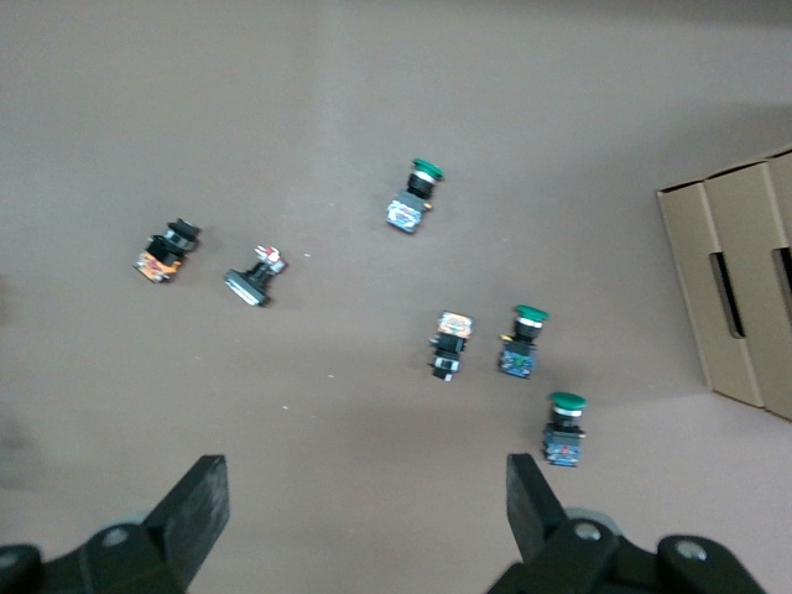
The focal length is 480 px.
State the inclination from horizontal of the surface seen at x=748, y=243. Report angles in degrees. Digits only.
88
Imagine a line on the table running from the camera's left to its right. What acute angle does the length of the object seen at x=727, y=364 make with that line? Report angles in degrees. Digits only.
74
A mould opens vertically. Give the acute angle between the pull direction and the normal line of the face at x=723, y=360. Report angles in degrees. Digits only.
89
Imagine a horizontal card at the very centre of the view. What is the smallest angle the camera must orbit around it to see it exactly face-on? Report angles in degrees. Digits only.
4
